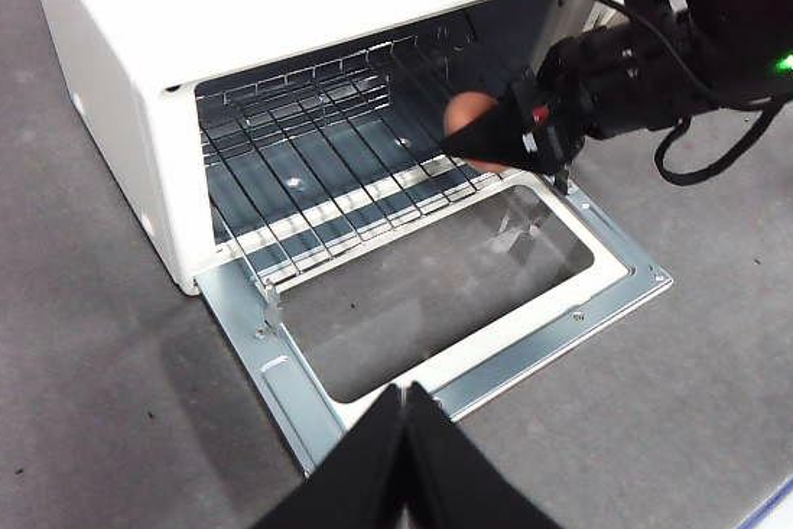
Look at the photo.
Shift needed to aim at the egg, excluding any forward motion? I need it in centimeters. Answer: Right by 4.2 centimetres; up by 0.1 centimetres.
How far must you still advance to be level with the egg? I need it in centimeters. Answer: 35.7 centimetres.
